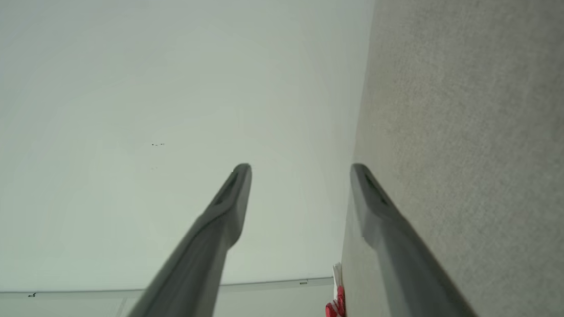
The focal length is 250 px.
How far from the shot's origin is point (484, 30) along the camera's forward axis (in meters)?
0.127

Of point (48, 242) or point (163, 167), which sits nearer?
point (163, 167)

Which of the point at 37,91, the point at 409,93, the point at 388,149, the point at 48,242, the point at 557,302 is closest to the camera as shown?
the point at 557,302

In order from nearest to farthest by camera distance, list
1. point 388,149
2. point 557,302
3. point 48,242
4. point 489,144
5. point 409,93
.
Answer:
point 557,302 < point 489,144 < point 409,93 < point 388,149 < point 48,242

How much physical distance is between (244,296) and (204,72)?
2.844ft

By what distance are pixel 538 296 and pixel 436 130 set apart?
110 millimetres

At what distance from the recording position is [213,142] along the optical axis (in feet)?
2.227

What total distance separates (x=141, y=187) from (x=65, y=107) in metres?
0.272

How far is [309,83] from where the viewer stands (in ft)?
1.959

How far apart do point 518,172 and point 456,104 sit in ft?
0.186

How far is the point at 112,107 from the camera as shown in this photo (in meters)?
0.620

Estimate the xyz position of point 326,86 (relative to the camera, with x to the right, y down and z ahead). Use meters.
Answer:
(0.108, -0.177, 0.600)

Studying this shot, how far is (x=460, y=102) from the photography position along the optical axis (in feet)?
0.486

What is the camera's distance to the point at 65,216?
79.2 centimetres

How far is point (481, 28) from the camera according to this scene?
0.422 feet

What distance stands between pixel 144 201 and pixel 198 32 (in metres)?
0.516

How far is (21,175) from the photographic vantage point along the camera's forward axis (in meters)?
0.705

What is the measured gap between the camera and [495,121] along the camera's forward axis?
0.408 ft

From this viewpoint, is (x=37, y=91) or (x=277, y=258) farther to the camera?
(x=277, y=258)

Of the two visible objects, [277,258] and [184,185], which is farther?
[277,258]

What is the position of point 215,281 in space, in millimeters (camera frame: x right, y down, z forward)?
(-20, 36, 74)

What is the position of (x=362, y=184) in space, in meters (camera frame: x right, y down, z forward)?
(0.030, 0.010, 0.091)

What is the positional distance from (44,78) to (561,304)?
86.3 cm
